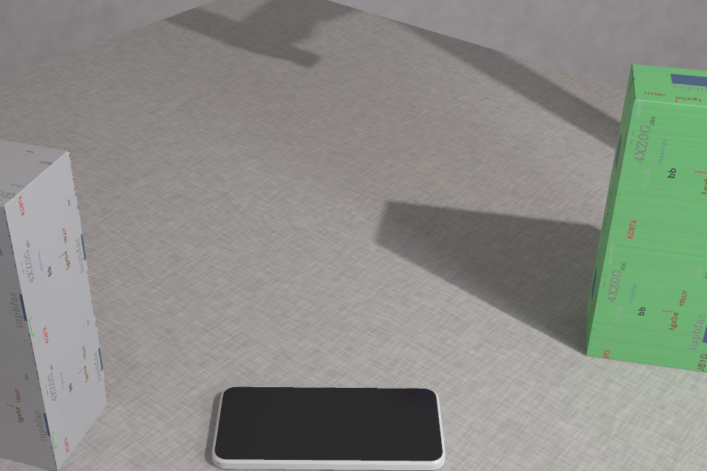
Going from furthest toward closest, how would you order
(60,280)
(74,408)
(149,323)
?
(149,323)
(74,408)
(60,280)

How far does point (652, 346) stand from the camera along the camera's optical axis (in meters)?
0.74

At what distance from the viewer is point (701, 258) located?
0.69 metres

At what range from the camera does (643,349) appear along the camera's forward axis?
2.422ft

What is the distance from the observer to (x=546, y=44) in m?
3.04

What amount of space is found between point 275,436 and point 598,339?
254 mm

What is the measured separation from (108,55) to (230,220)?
1.385 ft

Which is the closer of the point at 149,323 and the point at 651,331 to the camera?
the point at 651,331

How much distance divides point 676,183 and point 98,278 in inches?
18.21

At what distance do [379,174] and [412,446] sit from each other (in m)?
0.38

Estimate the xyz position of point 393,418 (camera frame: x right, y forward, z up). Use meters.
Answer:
(0.027, 0.680, -0.125)

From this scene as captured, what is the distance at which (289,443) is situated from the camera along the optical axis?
0.66 meters

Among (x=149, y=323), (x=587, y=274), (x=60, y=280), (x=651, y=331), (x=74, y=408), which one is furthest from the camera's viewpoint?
(x=587, y=274)

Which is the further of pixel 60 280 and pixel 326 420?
pixel 326 420

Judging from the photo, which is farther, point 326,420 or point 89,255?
point 89,255

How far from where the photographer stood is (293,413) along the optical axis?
2.238 ft

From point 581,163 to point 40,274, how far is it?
0.60 metres

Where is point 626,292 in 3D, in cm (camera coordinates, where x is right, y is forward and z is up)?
(19.6, 71.5, -4.1)

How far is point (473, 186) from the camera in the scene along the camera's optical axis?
3.169ft

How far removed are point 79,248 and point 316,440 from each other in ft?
0.65

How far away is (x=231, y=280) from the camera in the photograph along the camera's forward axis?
826 millimetres

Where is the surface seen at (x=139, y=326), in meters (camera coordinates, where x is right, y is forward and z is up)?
(-0.166, 0.773, -0.071)

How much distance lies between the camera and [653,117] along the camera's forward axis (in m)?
0.64
